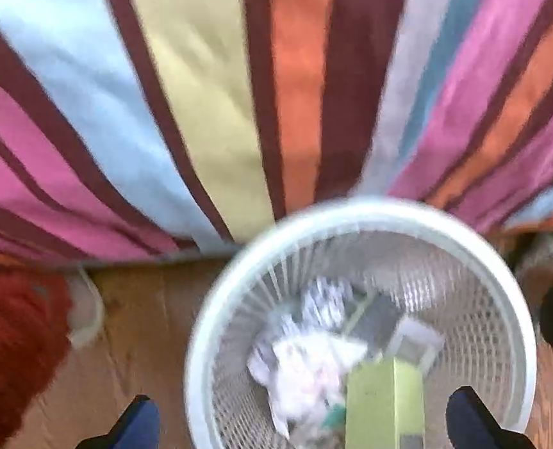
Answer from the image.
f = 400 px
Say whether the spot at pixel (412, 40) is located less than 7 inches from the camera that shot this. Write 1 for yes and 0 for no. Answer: 1
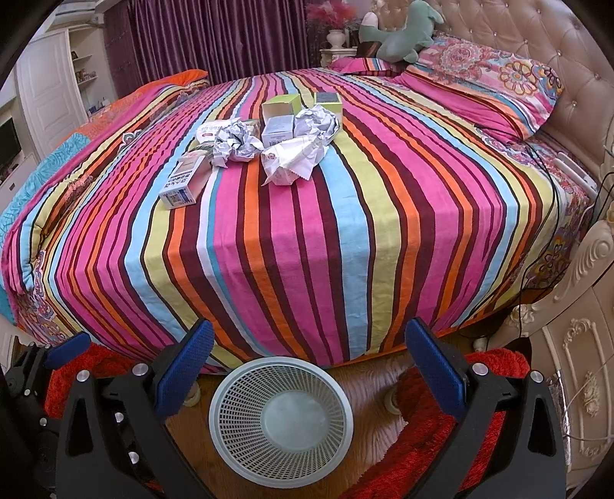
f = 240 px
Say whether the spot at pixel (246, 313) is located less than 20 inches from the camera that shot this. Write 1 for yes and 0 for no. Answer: 1
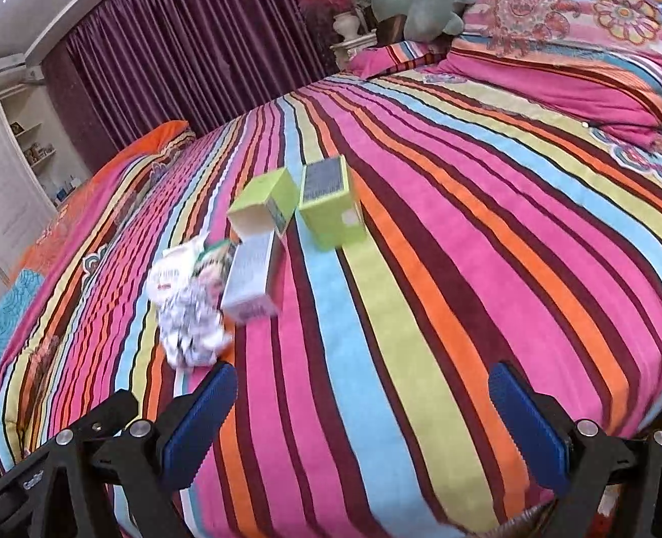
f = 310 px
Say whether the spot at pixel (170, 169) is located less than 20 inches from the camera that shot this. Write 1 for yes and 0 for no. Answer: 0
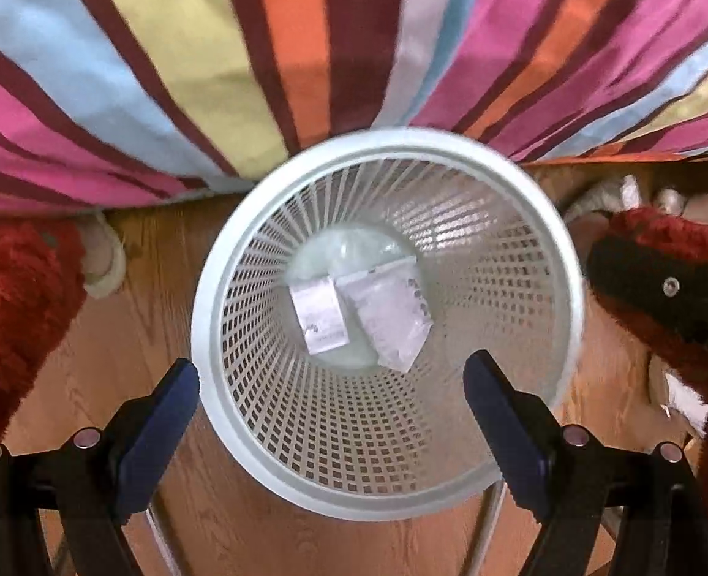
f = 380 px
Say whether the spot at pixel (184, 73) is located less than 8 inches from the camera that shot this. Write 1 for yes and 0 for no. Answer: 1
